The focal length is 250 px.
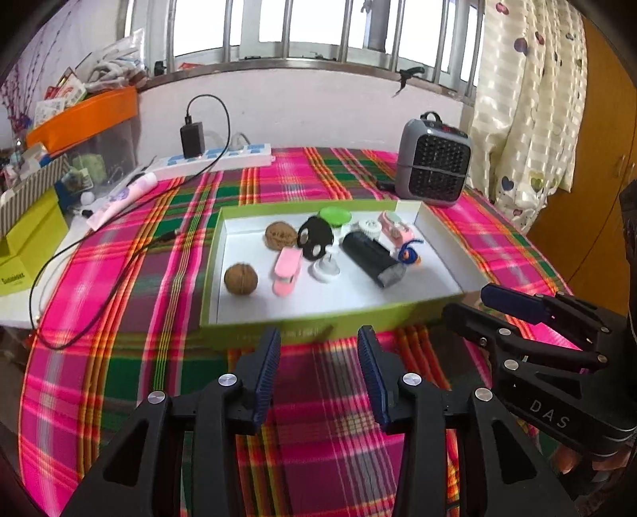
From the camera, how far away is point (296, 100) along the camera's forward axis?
0.482 metres

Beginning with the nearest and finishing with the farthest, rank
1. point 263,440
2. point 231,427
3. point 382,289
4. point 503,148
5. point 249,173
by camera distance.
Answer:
point 231,427, point 263,440, point 382,289, point 249,173, point 503,148

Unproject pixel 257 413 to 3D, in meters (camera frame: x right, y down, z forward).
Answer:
(-0.020, 0.047, 0.068)

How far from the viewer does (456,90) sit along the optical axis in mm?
528

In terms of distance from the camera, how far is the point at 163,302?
189 millimetres

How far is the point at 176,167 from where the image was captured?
36.9cm

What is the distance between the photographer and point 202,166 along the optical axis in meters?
0.381

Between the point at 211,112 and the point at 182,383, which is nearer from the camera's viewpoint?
the point at 182,383

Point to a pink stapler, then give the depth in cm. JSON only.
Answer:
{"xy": [286, 271], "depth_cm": 19.4}

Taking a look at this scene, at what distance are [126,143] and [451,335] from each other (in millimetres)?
690

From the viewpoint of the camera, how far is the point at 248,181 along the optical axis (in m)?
0.363

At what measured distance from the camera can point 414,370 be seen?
0.538 feet

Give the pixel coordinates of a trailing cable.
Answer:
(100, 310)

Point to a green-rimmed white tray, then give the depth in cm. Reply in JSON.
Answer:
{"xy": [303, 330], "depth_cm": 15.9}

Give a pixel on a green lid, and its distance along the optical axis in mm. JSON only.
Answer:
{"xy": [335, 215], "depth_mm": 248}

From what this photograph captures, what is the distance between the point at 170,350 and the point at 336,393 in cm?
13.0

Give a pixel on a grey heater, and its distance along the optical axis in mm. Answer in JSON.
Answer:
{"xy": [434, 171], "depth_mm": 305}

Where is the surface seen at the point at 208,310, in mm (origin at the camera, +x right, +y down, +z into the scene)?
(-78, 29, 160)

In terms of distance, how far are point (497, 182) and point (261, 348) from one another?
855mm

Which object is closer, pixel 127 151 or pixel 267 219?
pixel 267 219

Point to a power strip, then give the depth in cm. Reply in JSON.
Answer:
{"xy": [232, 160], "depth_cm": 39.1}

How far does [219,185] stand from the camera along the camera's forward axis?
1.159ft

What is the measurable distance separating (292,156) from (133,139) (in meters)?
0.430
